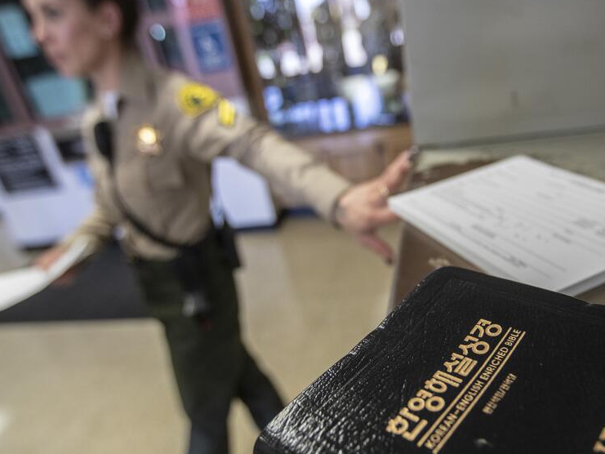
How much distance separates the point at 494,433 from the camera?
21 cm

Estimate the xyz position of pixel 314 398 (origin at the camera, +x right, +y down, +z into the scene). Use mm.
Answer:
(8, 101, 261)

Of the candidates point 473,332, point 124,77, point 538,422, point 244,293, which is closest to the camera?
point 538,422

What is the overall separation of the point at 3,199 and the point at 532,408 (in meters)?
3.53

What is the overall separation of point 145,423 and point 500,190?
4.72 feet

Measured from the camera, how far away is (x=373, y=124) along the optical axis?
2606mm

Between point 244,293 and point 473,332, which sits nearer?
point 473,332

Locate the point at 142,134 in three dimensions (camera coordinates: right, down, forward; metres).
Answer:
(-0.30, -0.17, 0.95)

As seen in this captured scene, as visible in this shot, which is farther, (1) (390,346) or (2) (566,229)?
(2) (566,229)

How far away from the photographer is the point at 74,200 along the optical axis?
3036 millimetres

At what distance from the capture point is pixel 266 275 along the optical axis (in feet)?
7.50

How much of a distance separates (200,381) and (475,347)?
36.5 inches

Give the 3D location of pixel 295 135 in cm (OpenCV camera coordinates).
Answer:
(-3, -51, 269)

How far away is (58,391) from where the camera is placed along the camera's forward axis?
181 centimetres

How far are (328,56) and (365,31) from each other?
9.9 inches

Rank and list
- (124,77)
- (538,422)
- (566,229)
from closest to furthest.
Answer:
(538,422)
(566,229)
(124,77)

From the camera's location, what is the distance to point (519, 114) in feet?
2.51

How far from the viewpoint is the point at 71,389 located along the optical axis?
1811 millimetres

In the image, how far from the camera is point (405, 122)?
252 centimetres

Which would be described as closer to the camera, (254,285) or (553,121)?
(553,121)

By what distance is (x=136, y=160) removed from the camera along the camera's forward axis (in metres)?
0.96

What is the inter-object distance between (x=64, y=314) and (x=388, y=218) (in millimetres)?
2183

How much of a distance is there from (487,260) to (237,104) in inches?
86.6
